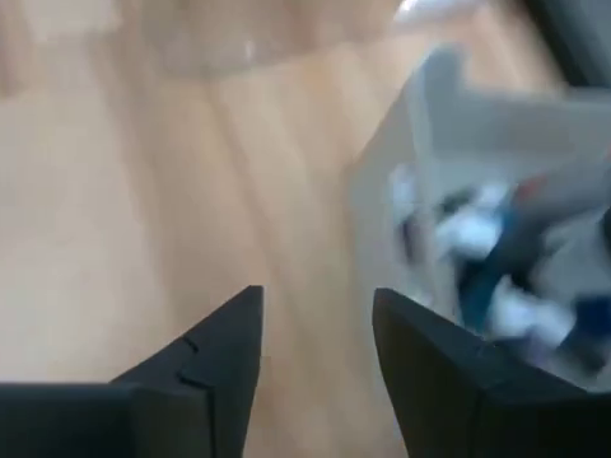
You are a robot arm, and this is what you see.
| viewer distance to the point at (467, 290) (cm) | 19.8 |
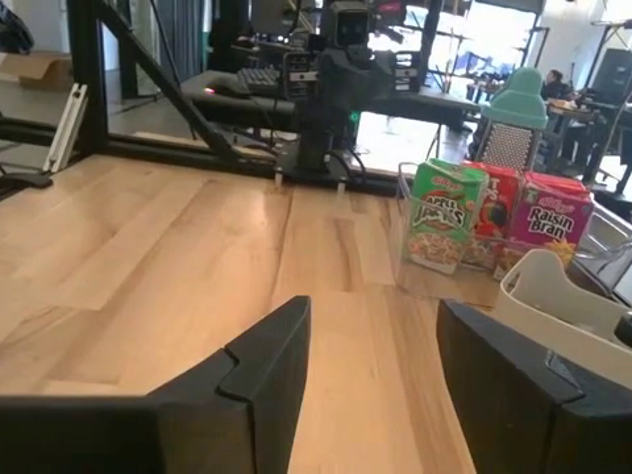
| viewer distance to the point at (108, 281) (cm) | 39.8 |
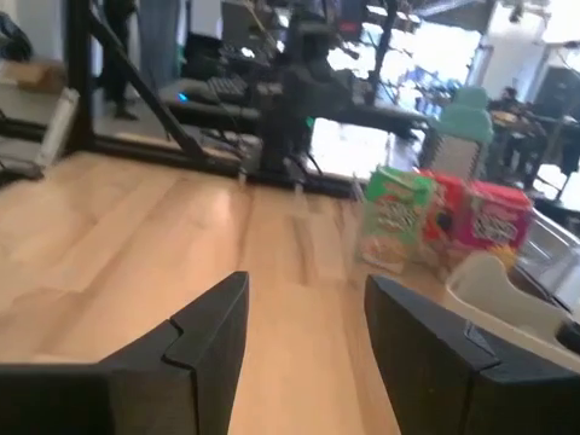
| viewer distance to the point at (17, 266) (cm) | 36.6 |
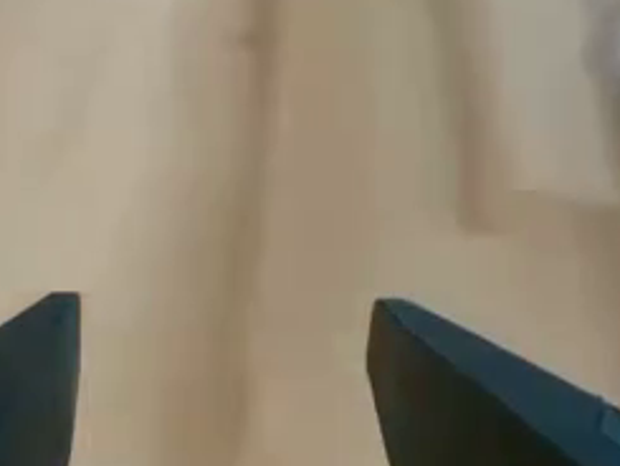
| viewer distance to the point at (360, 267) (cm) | 27.1 |
